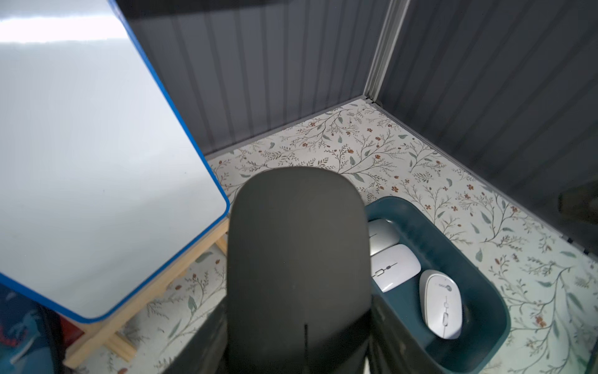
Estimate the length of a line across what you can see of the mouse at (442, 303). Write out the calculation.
True span ≈ 6.5 cm
Endpoints: (421, 306), (461, 302)
Span in pixels = √((461 - 421)² + (306 - 302)²) = 40 px
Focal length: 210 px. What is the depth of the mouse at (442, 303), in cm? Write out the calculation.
Distance from the camera = focal length · true span / span in pixels = 210 · 6.5 / 40 = 34.1 cm
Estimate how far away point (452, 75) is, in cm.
57.2
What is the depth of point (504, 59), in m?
0.478
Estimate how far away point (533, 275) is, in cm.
39.9
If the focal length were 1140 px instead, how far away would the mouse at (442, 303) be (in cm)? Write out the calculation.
Distance from the camera = focal length · true span / span in pixels = 1140 · 6.5 / 40 = 185.2 cm
